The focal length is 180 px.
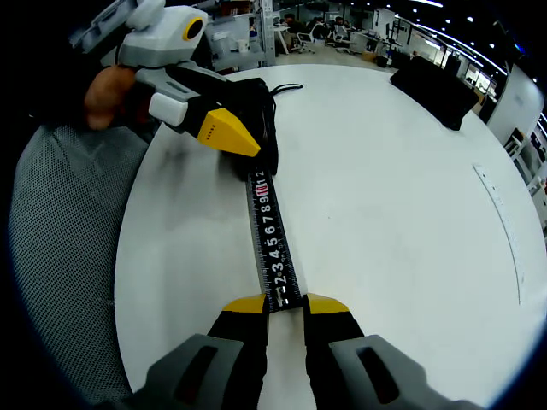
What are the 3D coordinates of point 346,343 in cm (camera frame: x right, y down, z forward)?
(2.5, 5.0, 5.1)

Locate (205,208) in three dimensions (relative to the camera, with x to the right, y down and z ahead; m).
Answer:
(-0.074, -0.001, 0.168)

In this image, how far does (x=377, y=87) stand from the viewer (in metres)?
0.311

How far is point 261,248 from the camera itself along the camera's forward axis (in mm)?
131

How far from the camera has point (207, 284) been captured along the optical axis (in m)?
0.131

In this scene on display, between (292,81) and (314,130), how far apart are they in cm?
19.6

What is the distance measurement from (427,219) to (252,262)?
0.595 feet

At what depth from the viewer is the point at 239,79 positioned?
352 mm

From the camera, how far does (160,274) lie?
0.135 m

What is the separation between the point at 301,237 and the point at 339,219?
38mm

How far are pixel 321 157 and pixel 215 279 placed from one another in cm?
16.2

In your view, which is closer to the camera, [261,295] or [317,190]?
[261,295]

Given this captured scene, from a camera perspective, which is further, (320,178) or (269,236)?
(320,178)

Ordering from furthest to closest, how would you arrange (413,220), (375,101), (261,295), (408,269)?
1. (375,101)
2. (413,220)
3. (408,269)
4. (261,295)

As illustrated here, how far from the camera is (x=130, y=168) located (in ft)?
0.703

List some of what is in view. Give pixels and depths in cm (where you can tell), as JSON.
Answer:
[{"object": "black round-bodied tape measure", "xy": [261, 112], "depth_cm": 13.5}, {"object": "black tablet", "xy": [432, 81]}, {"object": "grey mesh chair", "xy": [69, 257]}, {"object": "white power strip", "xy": [504, 222]}]

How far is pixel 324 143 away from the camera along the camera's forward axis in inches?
8.05

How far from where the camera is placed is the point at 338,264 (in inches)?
5.31
